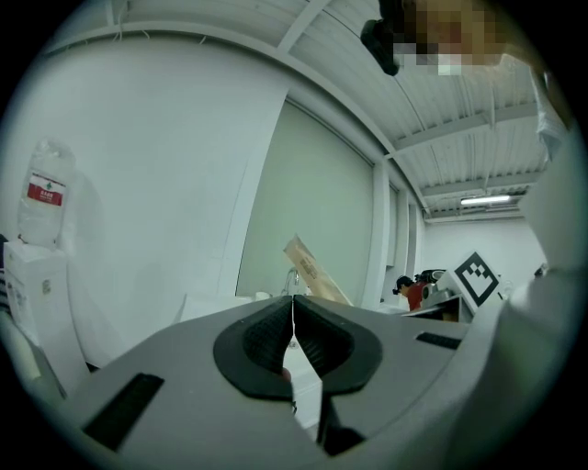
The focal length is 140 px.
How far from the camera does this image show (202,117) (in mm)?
561

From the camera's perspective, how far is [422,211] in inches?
123.25

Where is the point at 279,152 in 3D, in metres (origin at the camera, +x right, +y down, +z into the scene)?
(-0.110, -0.640, 1.008)

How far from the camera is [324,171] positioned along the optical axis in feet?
4.173

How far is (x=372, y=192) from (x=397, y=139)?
37.37 inches

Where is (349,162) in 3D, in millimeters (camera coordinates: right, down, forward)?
(690, -882, 1536)

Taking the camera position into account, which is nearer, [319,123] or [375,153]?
[319,123]

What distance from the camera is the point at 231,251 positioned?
65.3cm

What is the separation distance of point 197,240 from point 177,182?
296 millimetres

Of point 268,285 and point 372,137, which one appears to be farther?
point 372,137

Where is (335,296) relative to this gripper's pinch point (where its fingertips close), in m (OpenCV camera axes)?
(0.050, 0.034, 0.066)

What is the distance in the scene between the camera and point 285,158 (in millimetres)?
1031

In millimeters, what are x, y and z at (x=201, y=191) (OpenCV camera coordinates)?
(-444, -203, 584)

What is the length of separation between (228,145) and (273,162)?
0.387 metres

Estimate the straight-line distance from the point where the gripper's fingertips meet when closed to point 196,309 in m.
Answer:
0.636

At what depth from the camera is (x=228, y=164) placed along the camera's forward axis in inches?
25.74

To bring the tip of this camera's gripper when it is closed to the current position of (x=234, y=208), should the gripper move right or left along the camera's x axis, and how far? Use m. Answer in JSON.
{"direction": "left", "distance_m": 0.309}

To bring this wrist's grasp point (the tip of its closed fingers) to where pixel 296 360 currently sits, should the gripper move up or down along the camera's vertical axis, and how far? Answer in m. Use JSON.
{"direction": "down", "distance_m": 0.379}

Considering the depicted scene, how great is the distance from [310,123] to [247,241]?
1.331m

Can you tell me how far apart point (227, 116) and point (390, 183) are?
277.9 centimetres

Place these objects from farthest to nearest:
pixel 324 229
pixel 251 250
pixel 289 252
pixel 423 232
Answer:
pixel 423 232 → pixel 324 229 → pixel 251 250 → pixel 289 252

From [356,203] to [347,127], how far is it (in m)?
0.921

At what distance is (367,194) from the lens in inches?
68.04

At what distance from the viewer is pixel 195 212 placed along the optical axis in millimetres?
568

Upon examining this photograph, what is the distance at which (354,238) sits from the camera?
1472mm

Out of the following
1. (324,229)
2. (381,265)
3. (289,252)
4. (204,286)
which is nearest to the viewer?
(289,252)
